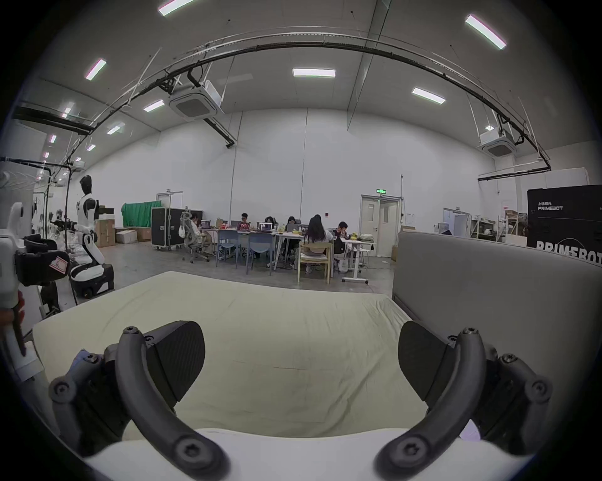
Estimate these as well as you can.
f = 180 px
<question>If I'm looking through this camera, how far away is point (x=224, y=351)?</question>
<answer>0.580 m</answer>
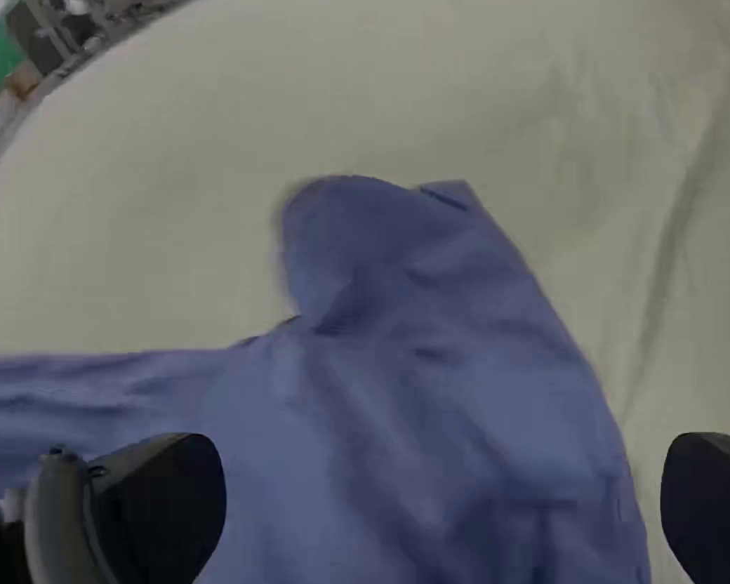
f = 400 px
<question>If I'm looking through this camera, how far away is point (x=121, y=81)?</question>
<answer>0.645 m</answer>
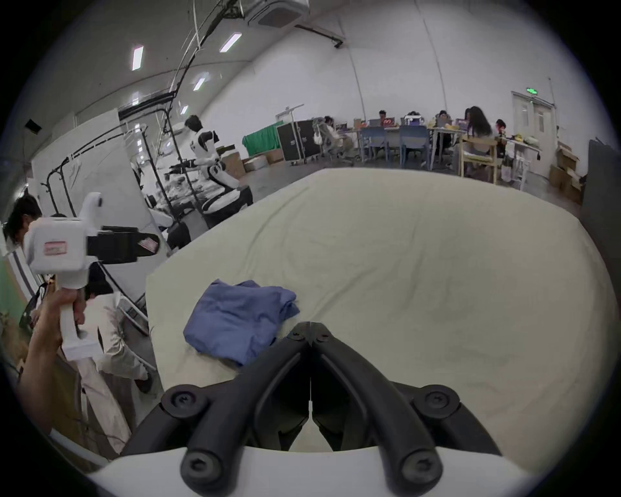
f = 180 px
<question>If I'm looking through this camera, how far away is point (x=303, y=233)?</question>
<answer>0.616 m</answer>
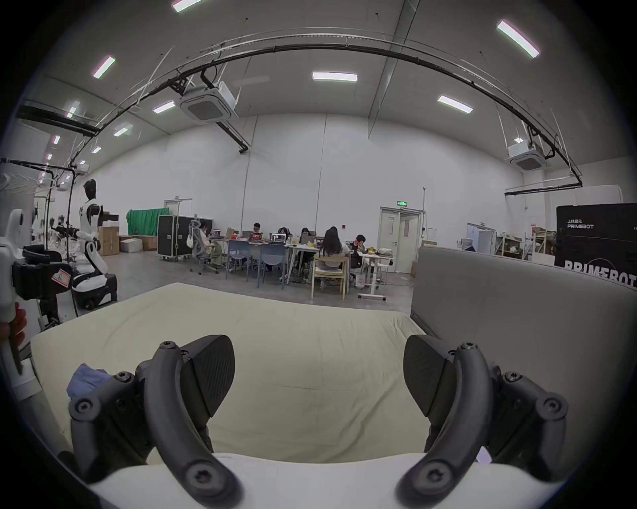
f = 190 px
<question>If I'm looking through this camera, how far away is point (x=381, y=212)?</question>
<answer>6.033 m</answer>
